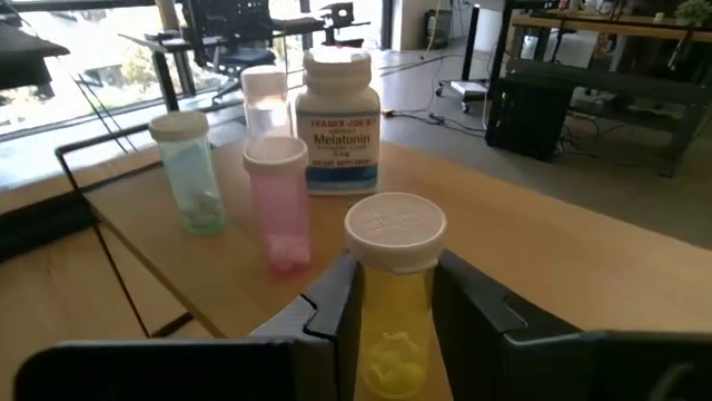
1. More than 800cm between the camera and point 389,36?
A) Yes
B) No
B)
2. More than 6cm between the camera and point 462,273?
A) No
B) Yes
B)
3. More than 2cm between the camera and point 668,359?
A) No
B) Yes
B)
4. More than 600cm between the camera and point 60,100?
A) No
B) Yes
A)
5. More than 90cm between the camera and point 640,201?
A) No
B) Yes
B)
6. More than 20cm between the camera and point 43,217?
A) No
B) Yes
B)
